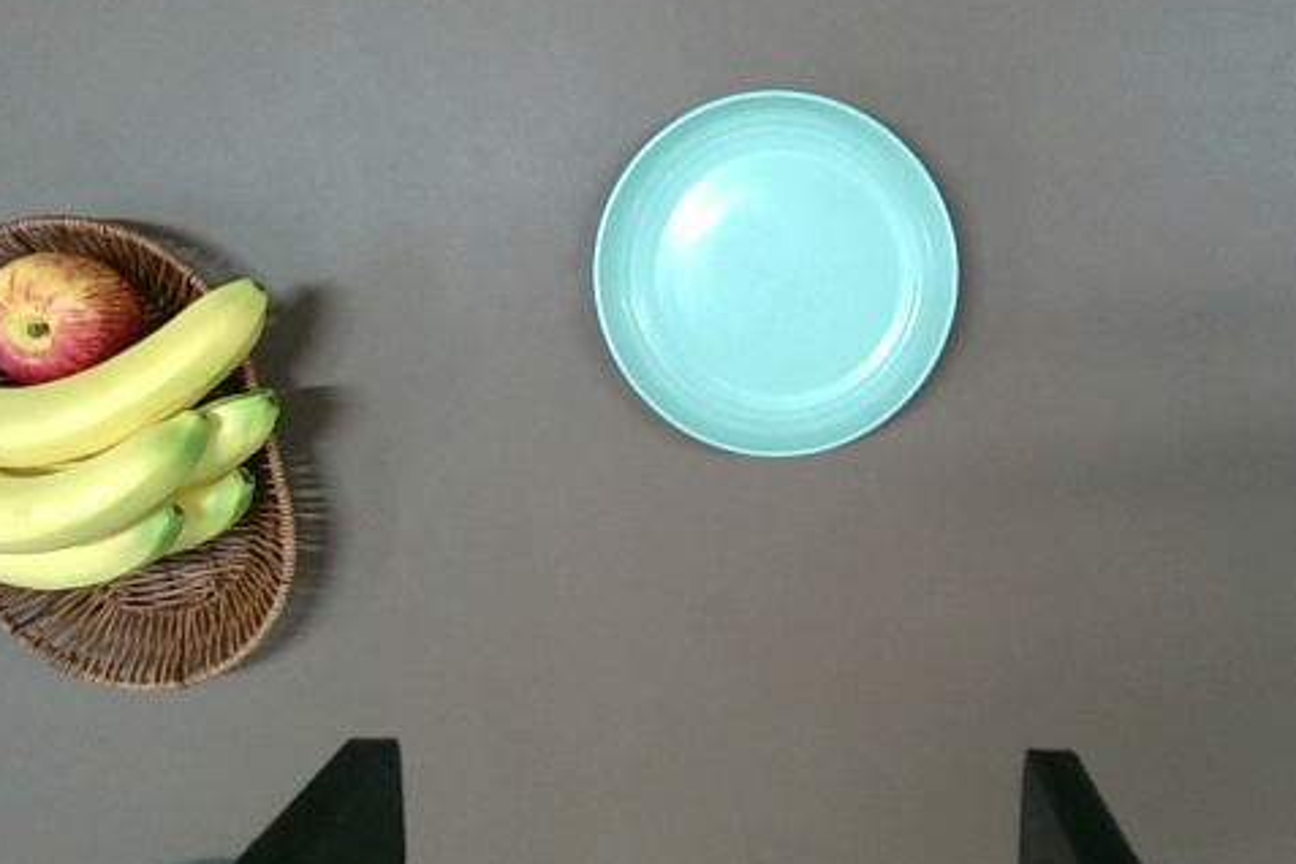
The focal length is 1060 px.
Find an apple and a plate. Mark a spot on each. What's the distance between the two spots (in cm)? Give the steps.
Apple: at (55, 316), depth ~ 54.4 cm
Plate: at (775, 270), depth ~ 59.4 cm
Offset across the image ~ 37.6 cm
Depth offset = 59.4 - 54.4 = 5.0 cm
Straight-line distance = sqrt(offset across the image**2 + depth offset**2) = sqrt(37.6**2 + 5.0**2) = 37.9 cm
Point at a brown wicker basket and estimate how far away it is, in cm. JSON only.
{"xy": [183, 618], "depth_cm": 63.7}
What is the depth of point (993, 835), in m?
0.659
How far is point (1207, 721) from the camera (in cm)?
64.0
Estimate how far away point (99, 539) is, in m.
0.543
